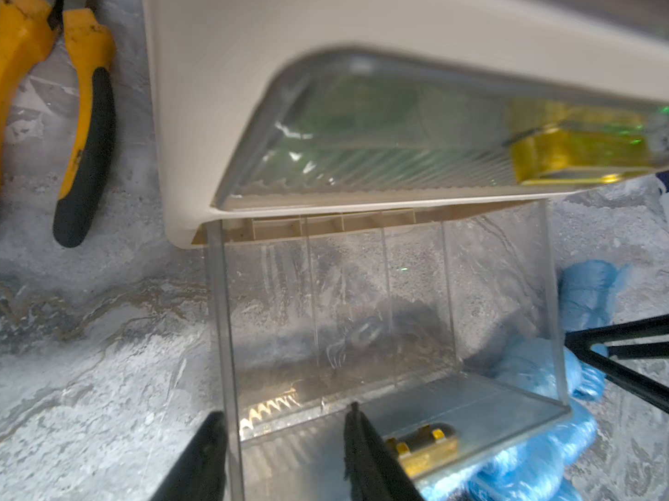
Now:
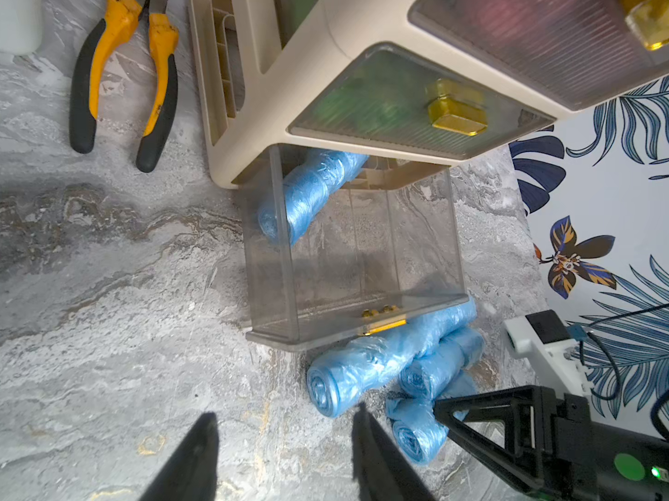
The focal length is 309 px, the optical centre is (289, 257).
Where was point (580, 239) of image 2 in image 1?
out of view
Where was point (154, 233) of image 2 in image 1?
[93, 326]
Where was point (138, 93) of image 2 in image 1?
[64, 131]
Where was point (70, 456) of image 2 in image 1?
out of view
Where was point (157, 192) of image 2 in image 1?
[97, 267]
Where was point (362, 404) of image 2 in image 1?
out of view
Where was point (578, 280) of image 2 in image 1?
out of view
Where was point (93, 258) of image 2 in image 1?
[6, 376]
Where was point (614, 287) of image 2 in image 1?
out of view
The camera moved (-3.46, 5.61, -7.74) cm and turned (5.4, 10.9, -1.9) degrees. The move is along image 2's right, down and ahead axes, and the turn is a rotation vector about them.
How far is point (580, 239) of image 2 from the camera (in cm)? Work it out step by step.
In image 1: out of view, so can't triangulate
Depth ≈ 55.0 cm
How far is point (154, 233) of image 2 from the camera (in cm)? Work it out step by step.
In image 1: (93, 326)
Lens distortion: small
Without the rotation = (93, 326) rotated by (-5.4, -10.9, 1.9) degrees = (-13, 363)
Shift in x = -13 − 154 = -167 px
Pixels from centre = -13 − 289 = -302 px
Depth = (focal length × move right − pixels from centre × move ahead) / shift = (309 × (-3.46) − (-302) × (-7.74)) / (-167) = (-1069.14 − 2337.48) / (-167) = -3406.62 / (-167) = 20.4 cm
